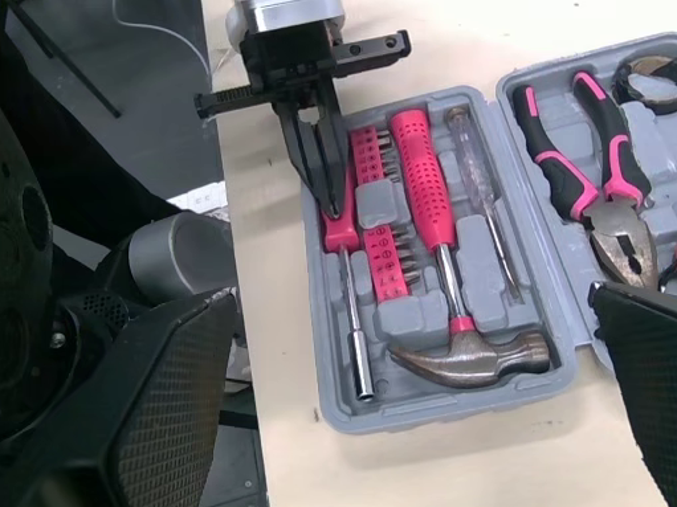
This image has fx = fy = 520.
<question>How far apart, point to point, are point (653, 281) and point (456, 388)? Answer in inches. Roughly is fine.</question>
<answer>4 in</answer>
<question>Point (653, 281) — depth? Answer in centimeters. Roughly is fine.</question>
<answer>23 cm</answer>
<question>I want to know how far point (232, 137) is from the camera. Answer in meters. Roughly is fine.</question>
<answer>0.37 m</answer>
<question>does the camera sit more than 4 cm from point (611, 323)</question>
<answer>yes</answer>
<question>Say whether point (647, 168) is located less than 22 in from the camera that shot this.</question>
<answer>yes</answer>
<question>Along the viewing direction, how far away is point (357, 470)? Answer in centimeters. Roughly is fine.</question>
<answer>23 cm</answer>
